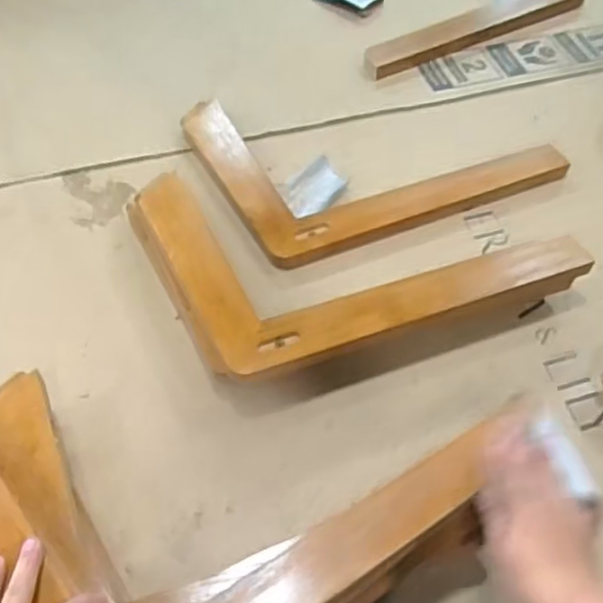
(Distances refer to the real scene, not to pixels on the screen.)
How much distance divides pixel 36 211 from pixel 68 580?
1.771 ft

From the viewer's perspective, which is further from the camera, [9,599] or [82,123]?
[82,123]

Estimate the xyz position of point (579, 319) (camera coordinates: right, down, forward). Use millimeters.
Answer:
(350, 23, 877)

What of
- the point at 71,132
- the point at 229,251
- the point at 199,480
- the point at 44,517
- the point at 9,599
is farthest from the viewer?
the point at 71,132

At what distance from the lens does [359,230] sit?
37.12 inches

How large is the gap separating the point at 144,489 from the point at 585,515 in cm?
43.8

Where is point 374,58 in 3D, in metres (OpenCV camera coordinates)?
(0.118, -0.390, 1.153)

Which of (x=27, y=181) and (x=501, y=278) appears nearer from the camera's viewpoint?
(x=501, y=278)

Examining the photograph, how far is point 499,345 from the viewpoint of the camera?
851mm

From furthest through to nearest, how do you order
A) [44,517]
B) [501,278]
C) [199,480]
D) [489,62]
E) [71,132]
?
[489,62] > [71,132] > [501,278] > [199,480] > [44,517]

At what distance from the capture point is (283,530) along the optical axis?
28.68 inches

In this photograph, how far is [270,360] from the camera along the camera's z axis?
74.7cm

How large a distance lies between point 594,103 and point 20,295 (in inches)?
34.41

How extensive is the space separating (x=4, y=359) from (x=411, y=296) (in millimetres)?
470

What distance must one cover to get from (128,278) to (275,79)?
429 millimetres

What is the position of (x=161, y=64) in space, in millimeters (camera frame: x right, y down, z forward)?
(-215, -365, 1122)

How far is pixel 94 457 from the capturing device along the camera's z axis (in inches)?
30.07

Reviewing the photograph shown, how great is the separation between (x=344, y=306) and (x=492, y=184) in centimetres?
35.1

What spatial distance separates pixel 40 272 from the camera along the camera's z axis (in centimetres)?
89.7

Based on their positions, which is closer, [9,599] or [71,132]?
[9,599]

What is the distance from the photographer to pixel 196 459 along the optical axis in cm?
76.2

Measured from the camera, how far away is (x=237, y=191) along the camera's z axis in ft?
3.103

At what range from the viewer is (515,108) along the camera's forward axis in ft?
3.594
